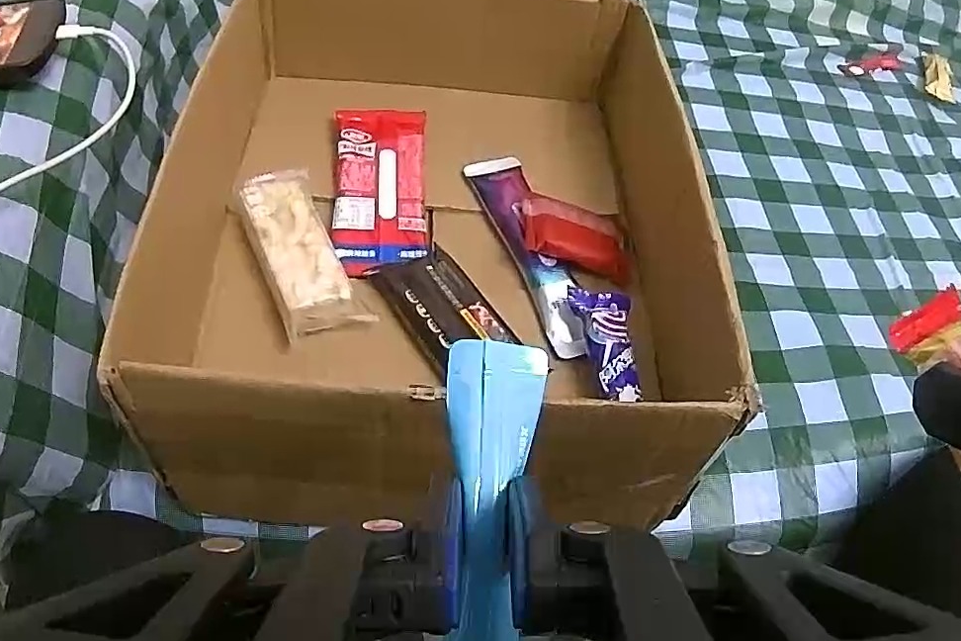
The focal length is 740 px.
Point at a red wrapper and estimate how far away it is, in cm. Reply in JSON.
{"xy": [381, 193], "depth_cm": 45.7}
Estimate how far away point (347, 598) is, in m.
0.08
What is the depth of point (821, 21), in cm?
72.2
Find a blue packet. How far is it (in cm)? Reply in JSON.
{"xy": [494, 415], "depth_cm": 15.8}
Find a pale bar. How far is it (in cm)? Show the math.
Position in the image: (302, 252)
Opposite edges: (262, 272), (331, 242)
Size in pixels = sqrt((331 - 262)^2 + (272 - 242)^2) = 75 px
Physical size: about 4.3 cm
Distance = focal length * physical size / size in pixels = 740 * 4.3 / 75 = 42.4 cm
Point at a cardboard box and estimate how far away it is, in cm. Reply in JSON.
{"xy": [425, 435], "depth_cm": 29.8}
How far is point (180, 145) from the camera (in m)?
0.35
